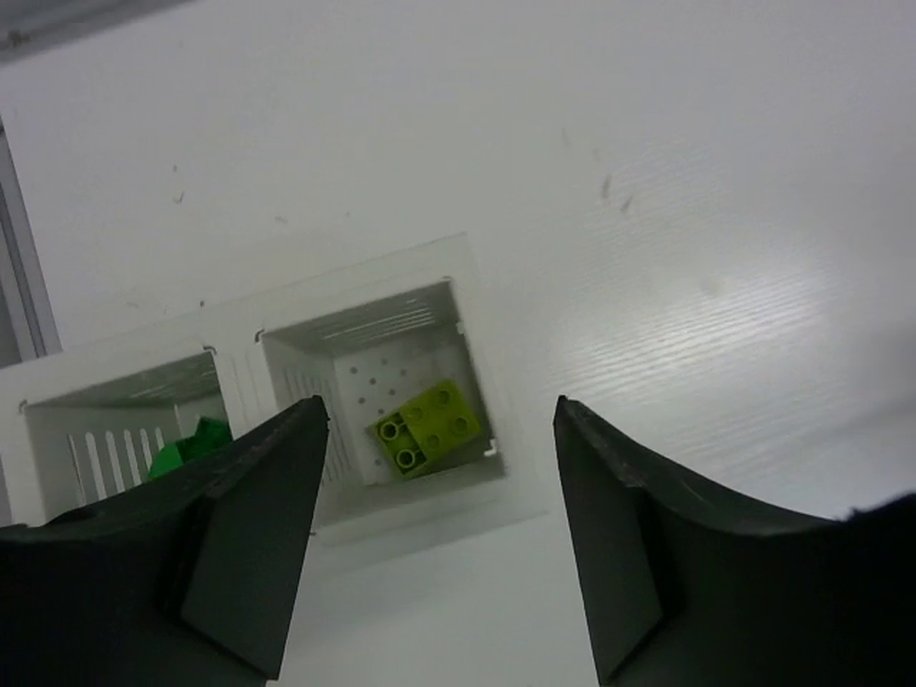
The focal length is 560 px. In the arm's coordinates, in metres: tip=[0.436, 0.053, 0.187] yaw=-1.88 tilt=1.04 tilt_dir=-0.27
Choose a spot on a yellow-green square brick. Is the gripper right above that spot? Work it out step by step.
Yellow-green square brick: at (437, 421)
Where the gripper would land: (466, 427)
Offset right in the image ≈ -0.015 m
Offset up in the image ≈ 0.002 m
Image right, in the arm's axes = (cos(yaw), sin(yaw)) = (cos(-1.88), sin(-1.88)) = (-0.304, -0.953)
Image up, in the arm's axes = (-sin(yaw), cos(yaw)) = (0.953, -0.304)
Move = offset right × image right + offset up × image up = -0.015 × (-0.304, -0.953) + 0.002 × (0.953, -0.304) = (0.006, 0.014) m
New position = tip + move = (0.436, 0.053) + (0.006, 0.014) = (0.442, 0.067) m
Distance to move = √(0.006² + 0.014²) = 0.015 m
Lined up (within 0.02 m)? 0.015 < 0.02, so yes
